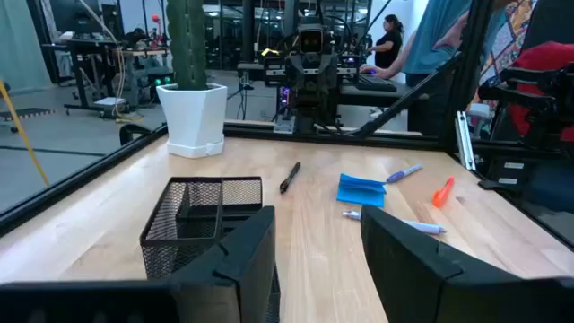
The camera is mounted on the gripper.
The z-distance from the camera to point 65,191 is 44.4 cm.
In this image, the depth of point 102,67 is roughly 416.8 cm.
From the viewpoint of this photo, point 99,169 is 51.7 cm away.
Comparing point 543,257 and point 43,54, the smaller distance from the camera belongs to point 543,257.
